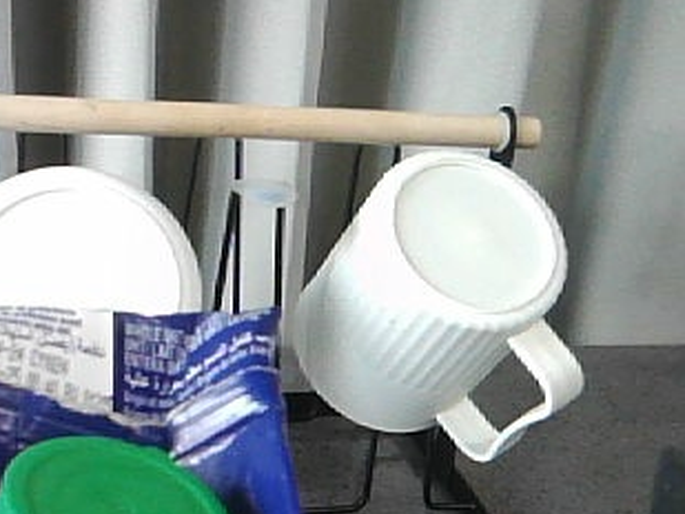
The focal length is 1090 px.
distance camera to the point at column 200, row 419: 0.162 metres.
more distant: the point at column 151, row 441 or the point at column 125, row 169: The point at column 125, row 169.
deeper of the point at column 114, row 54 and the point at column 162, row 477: The point at column 114, row 54.
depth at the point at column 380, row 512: 0.477 metres.
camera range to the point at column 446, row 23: 0.590 metres.
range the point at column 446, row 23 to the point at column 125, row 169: 0.189 metres.
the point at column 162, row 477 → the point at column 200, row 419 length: 0.019 metres.
